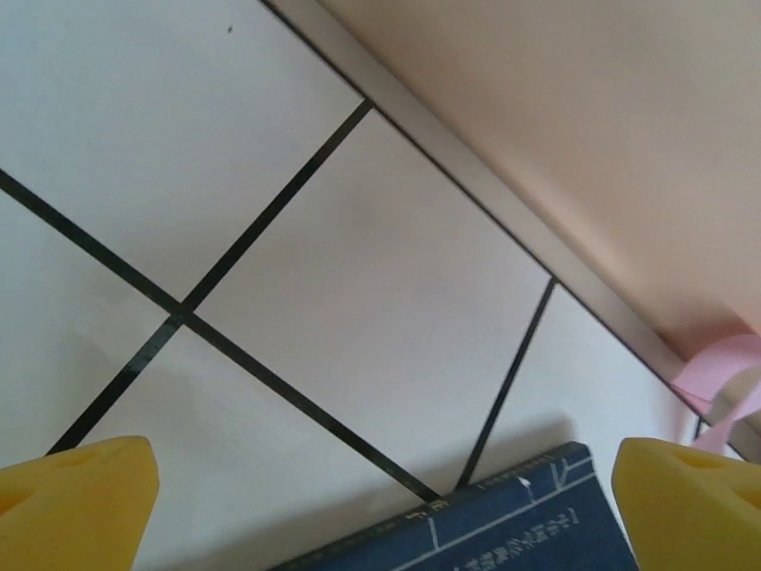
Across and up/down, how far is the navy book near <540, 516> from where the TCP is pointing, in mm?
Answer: right: 49 / down: 57
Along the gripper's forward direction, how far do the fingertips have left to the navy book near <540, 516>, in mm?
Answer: 31
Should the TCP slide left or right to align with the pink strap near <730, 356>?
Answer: right
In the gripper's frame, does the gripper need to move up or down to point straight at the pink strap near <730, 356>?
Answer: down
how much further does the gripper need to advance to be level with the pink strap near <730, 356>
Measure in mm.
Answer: 103
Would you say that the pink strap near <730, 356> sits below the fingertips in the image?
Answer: no
